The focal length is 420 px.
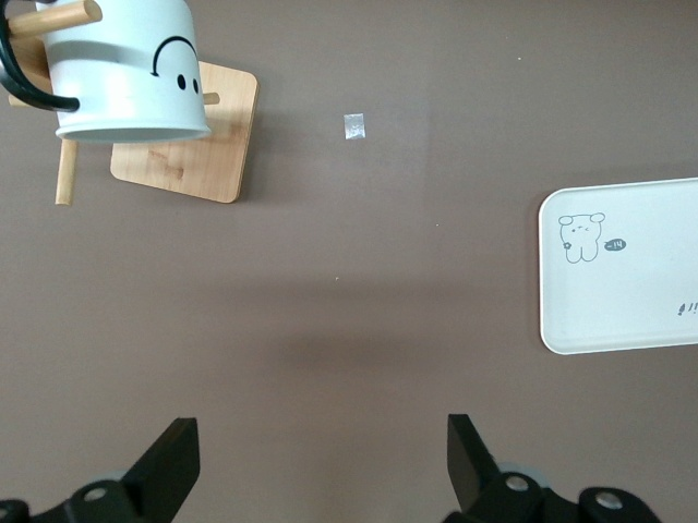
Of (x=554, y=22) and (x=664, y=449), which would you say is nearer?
(x=554, y=22)

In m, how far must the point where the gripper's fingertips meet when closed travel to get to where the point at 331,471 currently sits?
0.490

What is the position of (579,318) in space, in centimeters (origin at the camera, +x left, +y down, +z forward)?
(-30.2, 7.0, 55.8)

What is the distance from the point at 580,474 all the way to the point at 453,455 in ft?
1.942

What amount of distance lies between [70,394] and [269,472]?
29.8 centimetres

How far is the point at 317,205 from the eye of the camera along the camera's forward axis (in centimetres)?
54.0

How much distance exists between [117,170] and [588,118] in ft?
1.946

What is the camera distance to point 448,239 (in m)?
0.545

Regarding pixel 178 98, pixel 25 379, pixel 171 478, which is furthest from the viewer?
pixel 25 379

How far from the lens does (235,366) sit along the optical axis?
22.58 inches

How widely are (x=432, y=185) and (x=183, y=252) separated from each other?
0.332 meters

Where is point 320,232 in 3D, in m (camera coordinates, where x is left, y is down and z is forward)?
(0.041, -0.043, 0.545)

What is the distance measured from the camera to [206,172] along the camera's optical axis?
20.74 inches

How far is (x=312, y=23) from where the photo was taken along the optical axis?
0.506m

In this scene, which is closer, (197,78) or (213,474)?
(197,78)

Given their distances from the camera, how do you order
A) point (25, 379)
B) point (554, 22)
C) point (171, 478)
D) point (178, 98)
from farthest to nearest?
point (25, 379), point (554, 22), point (178, 98), point (171, 478)

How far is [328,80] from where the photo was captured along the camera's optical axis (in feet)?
1.693

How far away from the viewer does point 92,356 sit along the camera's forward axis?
57.3 centimetres

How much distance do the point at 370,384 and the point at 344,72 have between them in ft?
1.327

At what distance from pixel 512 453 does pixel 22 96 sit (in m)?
0.650

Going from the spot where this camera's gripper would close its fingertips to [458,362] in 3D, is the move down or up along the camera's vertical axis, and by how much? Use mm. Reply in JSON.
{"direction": "down", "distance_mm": 68}

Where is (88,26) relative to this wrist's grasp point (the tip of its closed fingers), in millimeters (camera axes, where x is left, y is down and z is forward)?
(134, -194, 66)

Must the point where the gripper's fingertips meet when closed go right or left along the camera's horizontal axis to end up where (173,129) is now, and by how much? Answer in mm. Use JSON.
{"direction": "left", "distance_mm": 103}

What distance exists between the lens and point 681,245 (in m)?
0.543

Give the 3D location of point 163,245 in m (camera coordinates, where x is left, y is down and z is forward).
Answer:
(0.247, -0.027, 0.549)

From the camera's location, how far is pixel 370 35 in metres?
0.508

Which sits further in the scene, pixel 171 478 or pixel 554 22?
pixel 554 22
